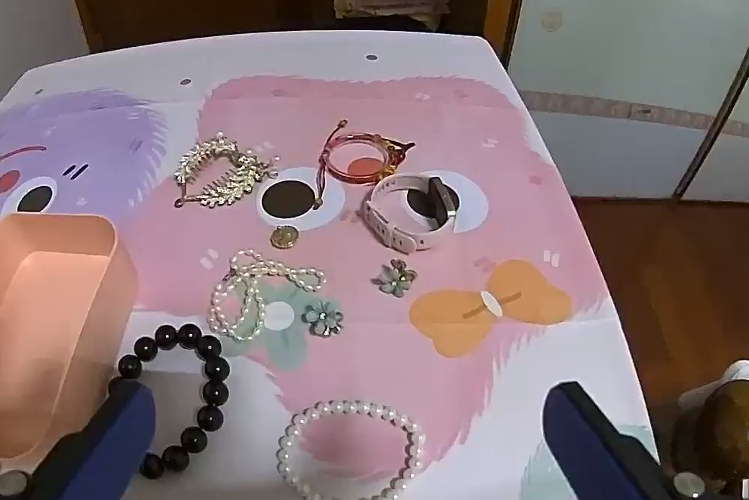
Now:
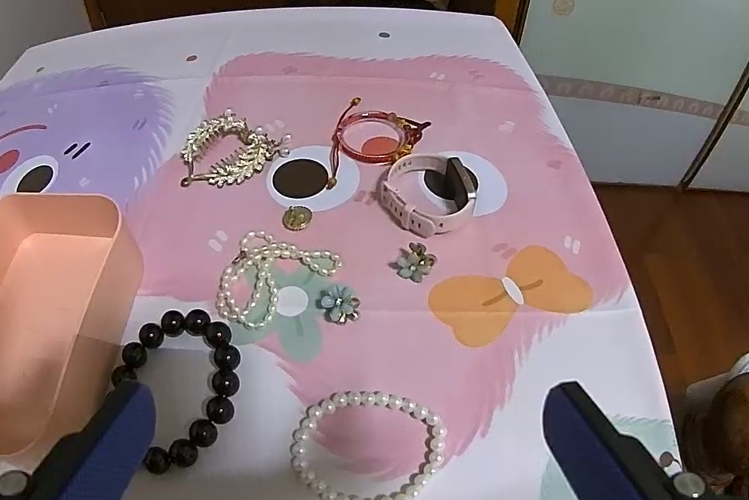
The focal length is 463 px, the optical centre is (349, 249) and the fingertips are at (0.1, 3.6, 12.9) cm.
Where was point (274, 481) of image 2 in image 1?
[262, 484]
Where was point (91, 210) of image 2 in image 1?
[89, 229]
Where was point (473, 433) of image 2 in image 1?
[452, 439]
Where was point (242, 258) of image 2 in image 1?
[232, 275]
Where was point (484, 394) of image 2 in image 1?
[463, 402]
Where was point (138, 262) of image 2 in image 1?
[133, 279]
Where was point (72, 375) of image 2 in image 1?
[71, 382]
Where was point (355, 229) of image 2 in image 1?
[340, 247]
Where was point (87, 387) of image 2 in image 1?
[86, 394]
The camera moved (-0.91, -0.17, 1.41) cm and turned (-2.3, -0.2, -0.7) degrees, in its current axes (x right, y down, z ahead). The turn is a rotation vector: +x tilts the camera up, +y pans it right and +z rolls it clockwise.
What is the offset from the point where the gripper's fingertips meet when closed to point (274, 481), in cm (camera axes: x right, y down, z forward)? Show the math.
Same point in image 1: (262, 484)
Lens distortion: too large to triangulate
Estimated depth ≈ 21.3 cm
Right of the camera ≈ -3.8 cm
Down from the camera ≈ 11.8 cm
From the fingertips = (right, down, depth) - fingertips = (-3.8, 11.8, 21.3) - (0.1, 3.6, 12.9) = (-3.9, 8.2, 8.4) cm
Between the fingers? no
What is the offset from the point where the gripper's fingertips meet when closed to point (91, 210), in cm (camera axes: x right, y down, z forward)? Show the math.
Same point in image 1: (89, 229)
Lens distortion: too large to triangulate
Estimated depth ≈ 28.1 cm
Right of the camera ≈ -17.6 cm
Down from the camera ≈ -2.7 cm
From the fingertips = (right, down, depth) - fingertips = (-17.6, -2.7, 28.1) - (0.1, 3.6, 12.9) = (-17.7, -6.3, 15.2) cm
Between the fingers? no
